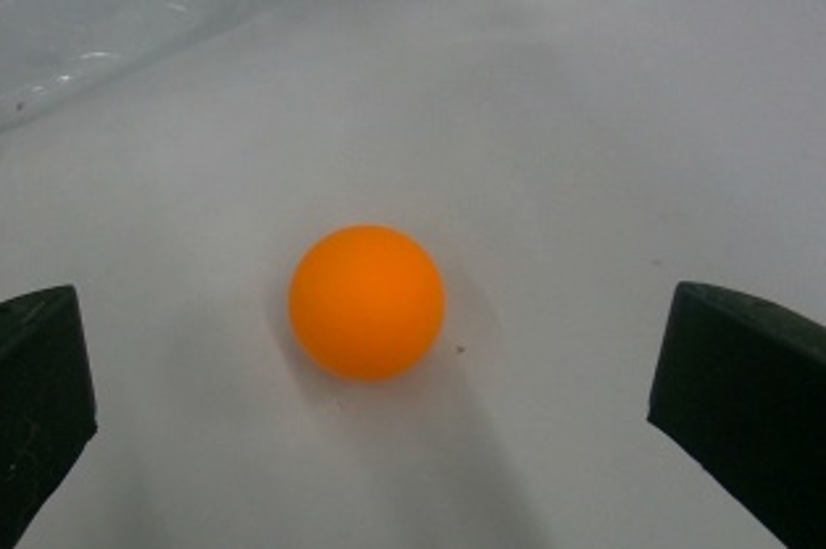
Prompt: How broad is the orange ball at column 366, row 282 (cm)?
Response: 3.8 centimeters

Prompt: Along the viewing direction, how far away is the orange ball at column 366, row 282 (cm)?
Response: 13.4 centimeters

